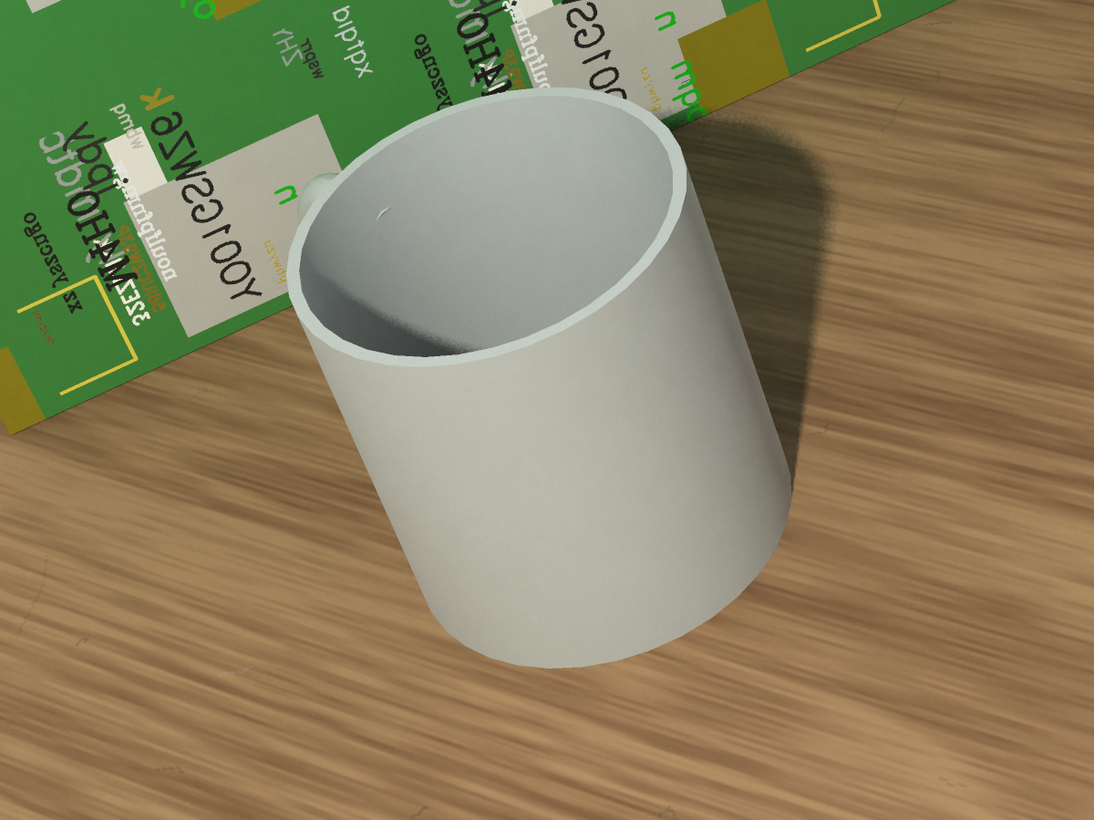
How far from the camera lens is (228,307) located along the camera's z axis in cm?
90.6

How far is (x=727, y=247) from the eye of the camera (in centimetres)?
88.0

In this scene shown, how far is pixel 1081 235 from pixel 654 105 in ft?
0.423

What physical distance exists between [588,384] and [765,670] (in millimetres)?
82

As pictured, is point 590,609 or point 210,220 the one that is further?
point 210,220

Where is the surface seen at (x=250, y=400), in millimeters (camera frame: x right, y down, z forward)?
(-76, -2, 890)

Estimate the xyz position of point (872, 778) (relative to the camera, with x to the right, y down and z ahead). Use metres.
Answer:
(0.069, 0.078, 0.738)

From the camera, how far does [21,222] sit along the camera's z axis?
871 millimetres

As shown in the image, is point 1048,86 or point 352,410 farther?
point 1048,86

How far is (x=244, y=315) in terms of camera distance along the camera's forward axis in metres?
0.910

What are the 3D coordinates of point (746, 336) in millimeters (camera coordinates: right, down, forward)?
(49, -18, 853)

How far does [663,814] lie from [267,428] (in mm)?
183

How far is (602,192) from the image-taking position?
31.54 inches

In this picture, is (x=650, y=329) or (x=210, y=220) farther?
(x=210, y=220)

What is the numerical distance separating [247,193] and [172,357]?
5.2 centimetres

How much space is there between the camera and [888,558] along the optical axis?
30.85 inches

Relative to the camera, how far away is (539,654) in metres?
0.787

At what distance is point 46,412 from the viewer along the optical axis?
2.974 ft

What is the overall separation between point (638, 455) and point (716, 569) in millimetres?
44

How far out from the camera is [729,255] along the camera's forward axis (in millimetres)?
877
